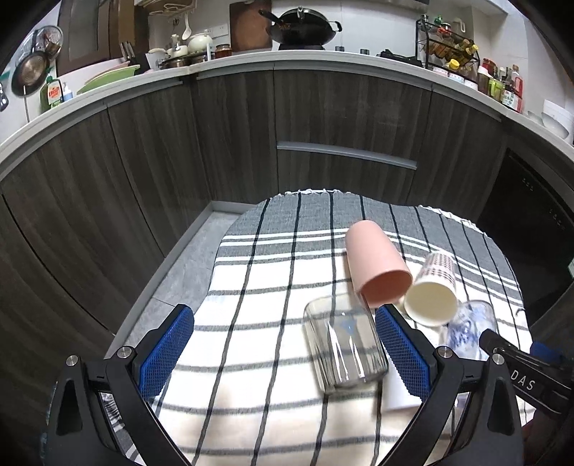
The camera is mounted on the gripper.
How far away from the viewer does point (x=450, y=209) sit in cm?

81.4

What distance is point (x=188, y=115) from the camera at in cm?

78.1

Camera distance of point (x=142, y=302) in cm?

73.5

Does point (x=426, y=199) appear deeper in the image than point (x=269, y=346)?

yep

